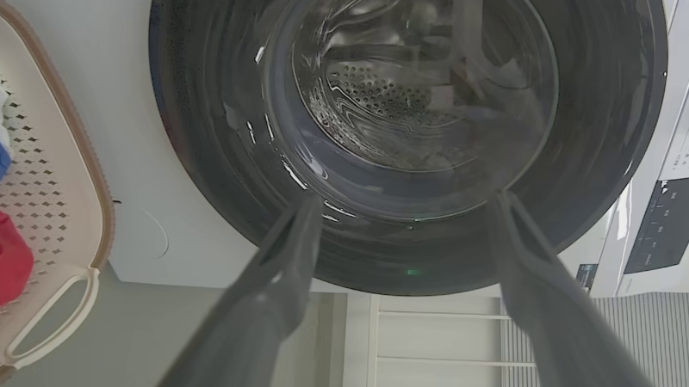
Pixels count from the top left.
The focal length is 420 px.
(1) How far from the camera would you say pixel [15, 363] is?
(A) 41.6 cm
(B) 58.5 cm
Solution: (A)
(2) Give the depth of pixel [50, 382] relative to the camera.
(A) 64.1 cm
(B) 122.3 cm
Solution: (A)
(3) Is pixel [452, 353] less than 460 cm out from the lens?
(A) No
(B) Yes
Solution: (B)
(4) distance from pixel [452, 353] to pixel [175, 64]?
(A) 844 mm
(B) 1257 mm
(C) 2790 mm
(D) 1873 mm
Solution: (D)
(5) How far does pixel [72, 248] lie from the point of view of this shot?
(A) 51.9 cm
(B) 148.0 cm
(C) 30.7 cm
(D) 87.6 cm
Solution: (A)
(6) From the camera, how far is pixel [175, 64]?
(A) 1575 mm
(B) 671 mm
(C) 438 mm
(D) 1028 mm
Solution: (C)
